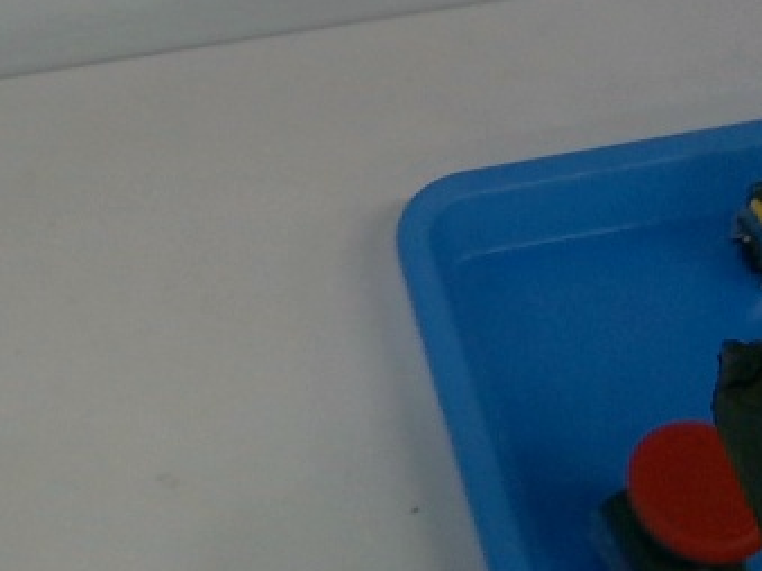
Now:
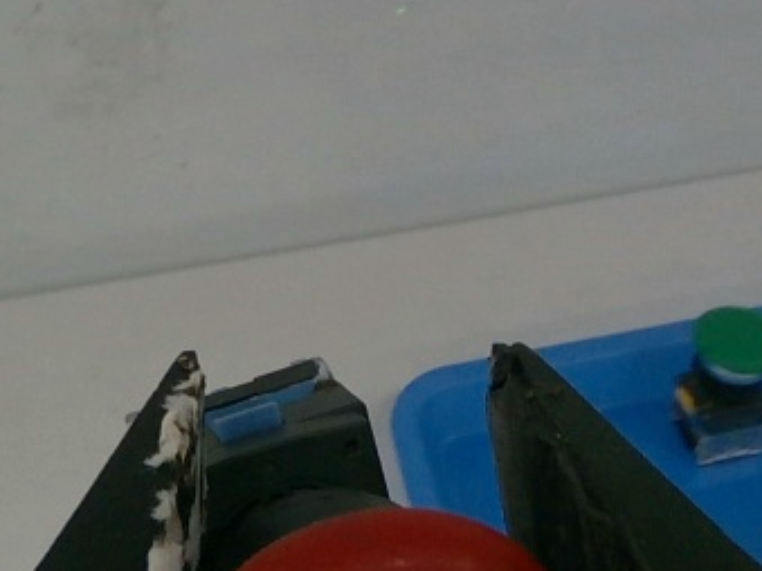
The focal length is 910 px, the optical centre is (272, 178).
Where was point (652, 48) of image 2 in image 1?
out of view
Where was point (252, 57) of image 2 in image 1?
out of view
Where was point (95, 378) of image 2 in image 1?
[31, 186]
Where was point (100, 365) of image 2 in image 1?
[36, 170]
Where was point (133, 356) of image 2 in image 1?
[77, 160]
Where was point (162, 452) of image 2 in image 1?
on the gripper
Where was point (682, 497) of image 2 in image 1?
on the gripper
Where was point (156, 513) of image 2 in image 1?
on the gripper
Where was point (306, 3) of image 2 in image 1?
out of view
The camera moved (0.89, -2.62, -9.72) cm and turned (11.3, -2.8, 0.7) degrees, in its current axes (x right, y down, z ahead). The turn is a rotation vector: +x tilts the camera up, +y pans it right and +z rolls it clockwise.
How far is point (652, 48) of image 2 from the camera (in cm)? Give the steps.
Match in image 1: out of view, so can't triangulate
Estimated depth ≈ 58.5 cm
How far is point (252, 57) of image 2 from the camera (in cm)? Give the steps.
Match in image 1: out of view, so can't triangulate
Estimated depth ≈ 57.6 cm
